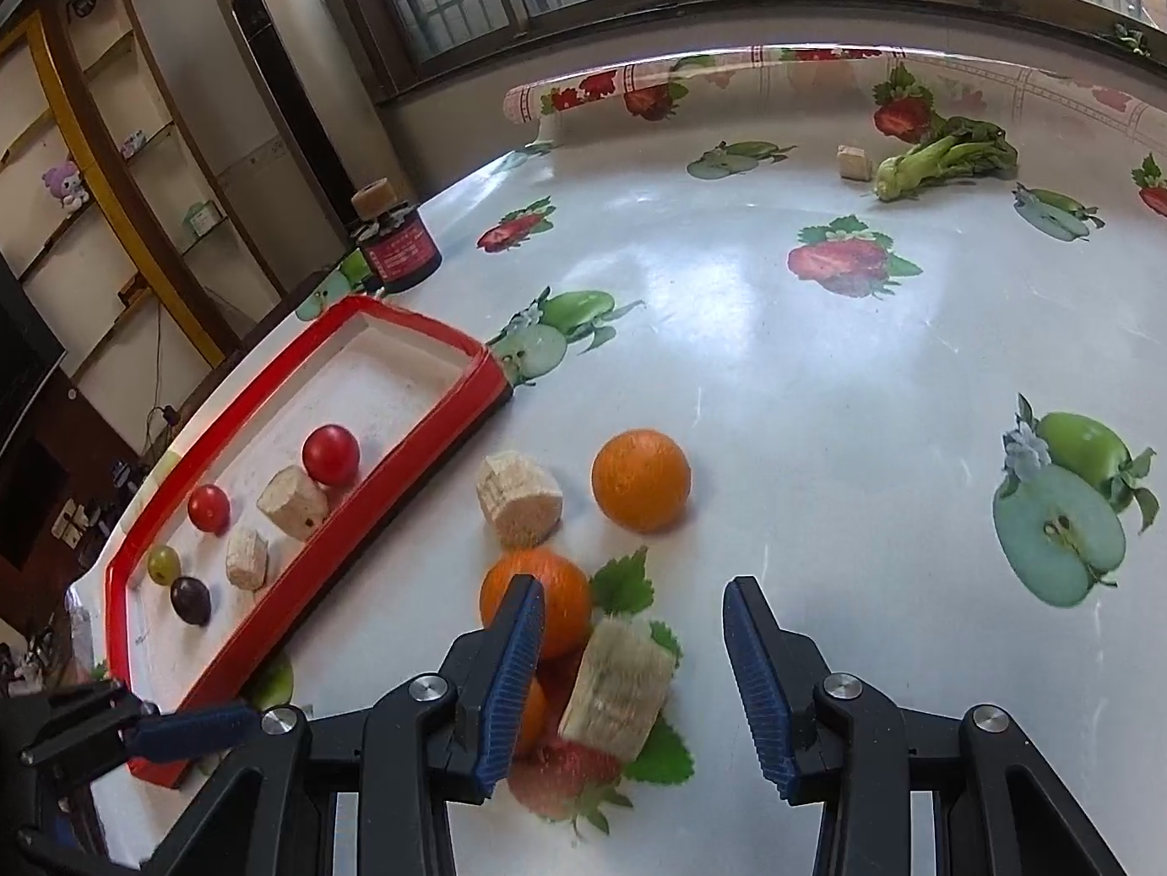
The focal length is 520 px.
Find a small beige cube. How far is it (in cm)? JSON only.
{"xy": [290, 500], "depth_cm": 20.8}
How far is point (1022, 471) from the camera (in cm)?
15.5
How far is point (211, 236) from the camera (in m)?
1.375
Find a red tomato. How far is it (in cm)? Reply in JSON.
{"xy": [328, 450], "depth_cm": 23.0}
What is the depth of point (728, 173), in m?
0.367
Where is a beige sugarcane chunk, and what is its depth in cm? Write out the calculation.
Location: (520, 497)
Endpoints: (481, 508), (558, 487)
Size in pixels = √((558 − 481)² + (508 − 487)²) = 80 px
Real size ≈ 2.9 cm
Distance from the camera = focal length × real size / size in pixels = 520 × 2.9 / 80 = 18.9 cm
